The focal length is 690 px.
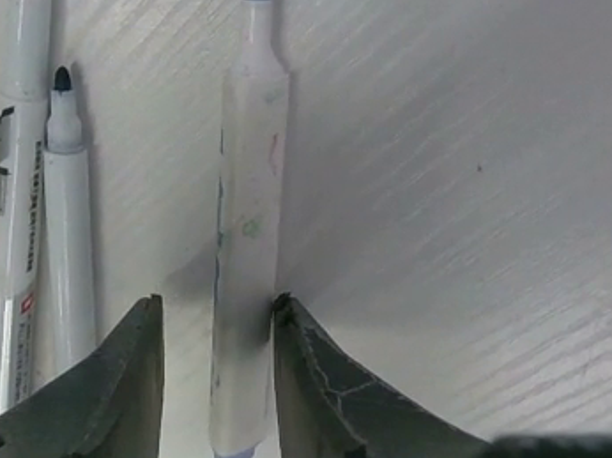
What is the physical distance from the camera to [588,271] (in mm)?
143

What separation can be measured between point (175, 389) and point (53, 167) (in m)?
0.062

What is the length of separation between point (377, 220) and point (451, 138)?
0.070 feet

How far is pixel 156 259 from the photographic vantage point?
14.9cm

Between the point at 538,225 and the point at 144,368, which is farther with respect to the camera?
the point at 538,225

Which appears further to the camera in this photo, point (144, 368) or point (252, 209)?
point (252, 209)

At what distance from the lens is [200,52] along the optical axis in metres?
0.130

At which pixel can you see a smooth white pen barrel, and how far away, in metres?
(244, 244), 0.138 metres

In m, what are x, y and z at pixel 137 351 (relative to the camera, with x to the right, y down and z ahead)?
(-0.027, 0.019, 0.108)

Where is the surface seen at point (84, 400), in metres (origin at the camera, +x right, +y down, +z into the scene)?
(-0.028, 0.022, 0.086)

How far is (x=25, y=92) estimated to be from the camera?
0.129 m

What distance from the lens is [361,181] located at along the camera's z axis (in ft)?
0.454

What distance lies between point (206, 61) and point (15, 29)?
0.120 ft

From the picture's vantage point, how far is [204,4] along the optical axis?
0.126 metres

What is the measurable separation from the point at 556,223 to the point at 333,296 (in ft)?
0.152

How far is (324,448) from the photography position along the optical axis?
77 mm

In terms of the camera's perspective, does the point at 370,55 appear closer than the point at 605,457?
No

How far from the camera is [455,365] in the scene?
0.155 meters
